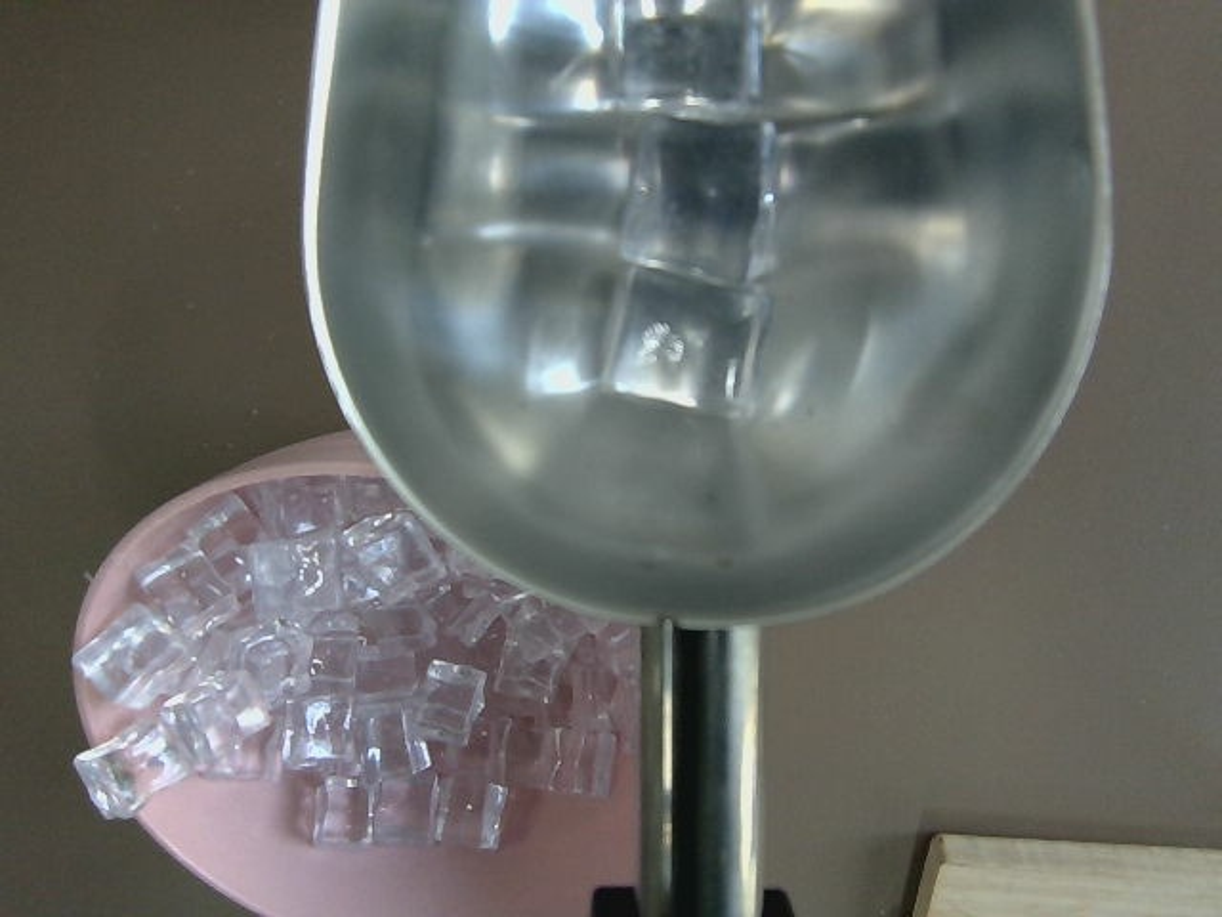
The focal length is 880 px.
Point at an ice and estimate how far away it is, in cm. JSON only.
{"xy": [134, 765], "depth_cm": 27.2}
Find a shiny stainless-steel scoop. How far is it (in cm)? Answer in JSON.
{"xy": [707, 297], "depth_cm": 11.5}
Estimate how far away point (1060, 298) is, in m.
0.11
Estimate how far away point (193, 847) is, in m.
0.30
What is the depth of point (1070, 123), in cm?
11.1
